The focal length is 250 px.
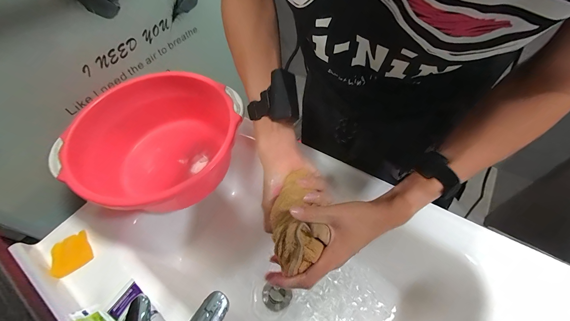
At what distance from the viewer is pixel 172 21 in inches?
22.01

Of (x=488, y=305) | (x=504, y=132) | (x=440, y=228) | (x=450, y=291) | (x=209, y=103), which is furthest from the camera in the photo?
(x=209, y=103)

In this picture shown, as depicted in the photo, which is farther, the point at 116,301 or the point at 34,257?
the point at 34,257

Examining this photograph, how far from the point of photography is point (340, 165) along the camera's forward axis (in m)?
0.507

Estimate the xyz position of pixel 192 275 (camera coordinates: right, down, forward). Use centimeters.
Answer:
(-19.8, 24.5, 52.4)

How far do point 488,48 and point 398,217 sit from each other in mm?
200

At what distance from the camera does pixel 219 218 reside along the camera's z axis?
61.1 centimetres

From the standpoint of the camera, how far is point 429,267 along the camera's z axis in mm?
450

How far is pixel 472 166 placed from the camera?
0.299 metres

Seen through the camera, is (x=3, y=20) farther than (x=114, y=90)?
No

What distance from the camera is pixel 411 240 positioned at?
0.488 metres

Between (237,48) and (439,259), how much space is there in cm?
49.4

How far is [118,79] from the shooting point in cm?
52.0

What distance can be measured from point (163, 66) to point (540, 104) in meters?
0.672

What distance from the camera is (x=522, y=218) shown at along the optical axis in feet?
2.973

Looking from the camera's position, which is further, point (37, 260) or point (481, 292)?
point (37, 260)

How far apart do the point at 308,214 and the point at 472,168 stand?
8.22 inches

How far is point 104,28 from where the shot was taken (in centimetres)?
47.1

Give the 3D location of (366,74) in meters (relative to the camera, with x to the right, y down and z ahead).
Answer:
(0.106, -0.112, 0.320)

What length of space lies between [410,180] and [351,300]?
0.297 meters

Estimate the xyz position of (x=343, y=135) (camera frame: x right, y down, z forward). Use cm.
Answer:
(11.4, -4.9, 47.6)

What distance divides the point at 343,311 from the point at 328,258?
0.256 metres

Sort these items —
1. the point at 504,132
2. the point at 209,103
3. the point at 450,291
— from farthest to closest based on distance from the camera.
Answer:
the point at 209,103
the point at 450,291
the point at 504,132
